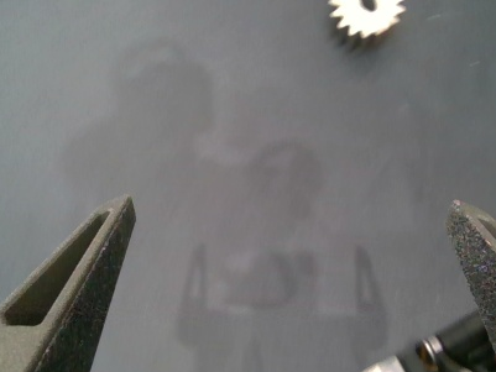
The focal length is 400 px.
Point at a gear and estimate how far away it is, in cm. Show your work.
Pixel: (363, 24)
Opposite edges: (337, 21), (397, 21)
Size in pixels = 397 − 337 = 60 px
Physical size ≈ 3.8 cm
Depth = focal length × physical size / size in pixels = 400 × 3.8 / 60 = 25.3 cm
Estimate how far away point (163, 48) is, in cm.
27.2
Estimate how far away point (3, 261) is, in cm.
26.4
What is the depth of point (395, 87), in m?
0.271
